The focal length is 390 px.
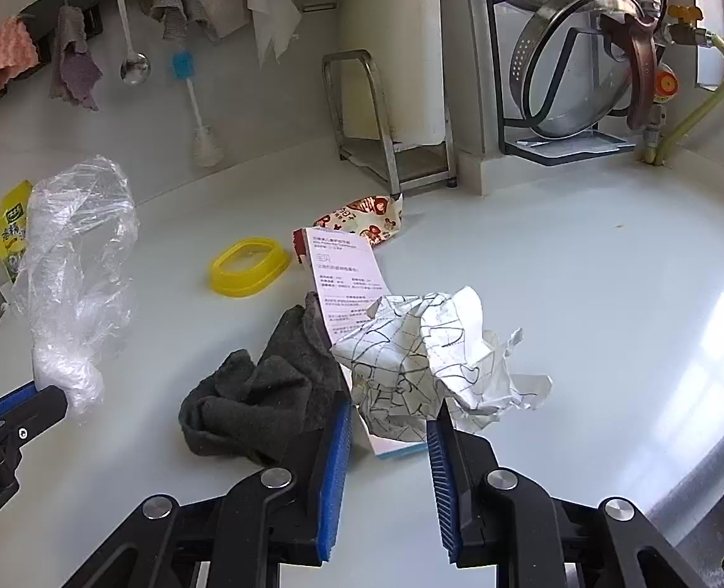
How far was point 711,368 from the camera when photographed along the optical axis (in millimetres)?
168

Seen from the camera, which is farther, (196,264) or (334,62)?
(334,62)

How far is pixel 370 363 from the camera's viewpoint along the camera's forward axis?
4.40 inches

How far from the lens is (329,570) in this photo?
0.456 feet

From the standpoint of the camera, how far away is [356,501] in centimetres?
16.6

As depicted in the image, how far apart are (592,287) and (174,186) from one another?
56.7cm

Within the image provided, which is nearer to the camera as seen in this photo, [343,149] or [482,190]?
[482,190]

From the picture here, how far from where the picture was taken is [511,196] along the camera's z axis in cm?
38.7

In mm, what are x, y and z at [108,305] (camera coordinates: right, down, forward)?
(-138, 4, 178)

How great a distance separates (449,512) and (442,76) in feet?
1.036

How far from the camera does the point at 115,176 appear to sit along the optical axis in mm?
166

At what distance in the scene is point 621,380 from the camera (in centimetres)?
18.4

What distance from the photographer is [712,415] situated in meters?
0.145

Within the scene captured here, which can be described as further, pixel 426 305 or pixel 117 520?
pixel 117 520

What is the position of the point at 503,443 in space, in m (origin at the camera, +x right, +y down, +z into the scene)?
(0.070, 0.074, 0.175)

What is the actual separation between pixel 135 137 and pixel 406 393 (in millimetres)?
576

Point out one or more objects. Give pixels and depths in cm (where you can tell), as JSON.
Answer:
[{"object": "crumpled patterned paper", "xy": [428, 360], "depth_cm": 10.6}, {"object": "yellow ring", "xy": [249, 268]}, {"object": "dark grey cloth", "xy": [259, 391], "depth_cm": 19.4}, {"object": "long printed label", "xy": [347, 278], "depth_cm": 27.2}, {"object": "red-patterned wrapper", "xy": [363, 215], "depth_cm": 34.4}]

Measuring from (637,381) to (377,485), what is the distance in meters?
0.160
